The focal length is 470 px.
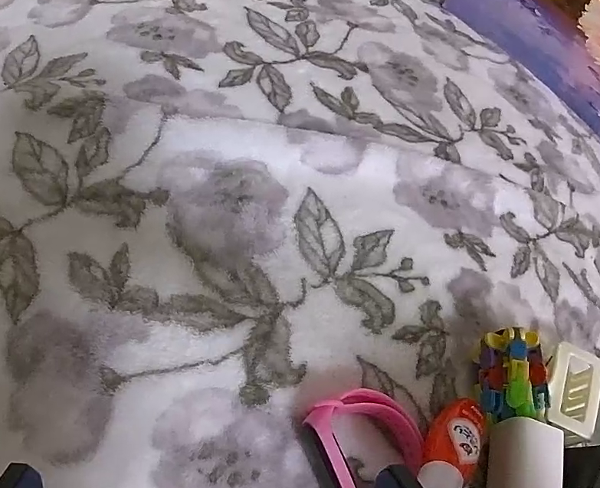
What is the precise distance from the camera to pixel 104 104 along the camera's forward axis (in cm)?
23.1

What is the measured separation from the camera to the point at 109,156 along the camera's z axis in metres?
0.222

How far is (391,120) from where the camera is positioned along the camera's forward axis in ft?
0.978

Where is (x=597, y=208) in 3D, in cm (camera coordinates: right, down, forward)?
(25.1, -4.3, 34.0)

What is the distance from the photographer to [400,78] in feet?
1.069

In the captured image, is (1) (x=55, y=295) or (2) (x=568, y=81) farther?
(2) (x=568, y=81)

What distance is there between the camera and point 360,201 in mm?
256

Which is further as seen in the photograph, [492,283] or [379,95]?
[379,95]

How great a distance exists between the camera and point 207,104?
0.848 feet

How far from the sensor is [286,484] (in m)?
0.175

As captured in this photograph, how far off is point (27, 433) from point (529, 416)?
0.756 feet

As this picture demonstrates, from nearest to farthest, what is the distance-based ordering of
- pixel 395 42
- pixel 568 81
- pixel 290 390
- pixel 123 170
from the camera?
pixel 290 390, pixel 123 170, pixel 395 42, pixel 568 81

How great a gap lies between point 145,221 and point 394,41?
256mm

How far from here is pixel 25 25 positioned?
10.22 inches

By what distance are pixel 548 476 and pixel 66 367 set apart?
0.748ft

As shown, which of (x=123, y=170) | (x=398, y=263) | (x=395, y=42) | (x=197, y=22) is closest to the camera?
(x=123, y=170)

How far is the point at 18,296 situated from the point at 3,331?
0.056 ft

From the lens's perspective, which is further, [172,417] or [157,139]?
[157,139]

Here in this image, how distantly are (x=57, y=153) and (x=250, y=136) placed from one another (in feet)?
0.325

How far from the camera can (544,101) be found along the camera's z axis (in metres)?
0.391

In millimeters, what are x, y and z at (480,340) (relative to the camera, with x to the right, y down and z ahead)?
(100, 47, 240)

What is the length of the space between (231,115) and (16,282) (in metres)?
0.147

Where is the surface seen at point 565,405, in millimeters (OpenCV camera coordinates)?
(147, 75, 213)
